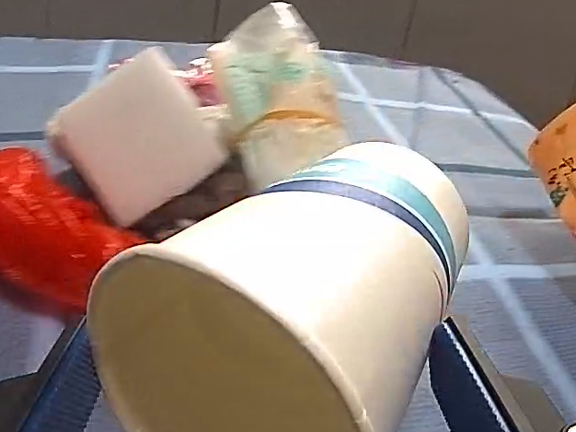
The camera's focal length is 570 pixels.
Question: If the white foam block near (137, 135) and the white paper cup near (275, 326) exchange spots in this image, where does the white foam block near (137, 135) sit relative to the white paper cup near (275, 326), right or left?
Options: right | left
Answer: right

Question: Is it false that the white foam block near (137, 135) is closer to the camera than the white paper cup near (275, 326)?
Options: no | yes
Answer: yes

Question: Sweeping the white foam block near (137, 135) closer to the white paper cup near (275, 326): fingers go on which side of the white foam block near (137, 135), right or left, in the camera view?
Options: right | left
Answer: left

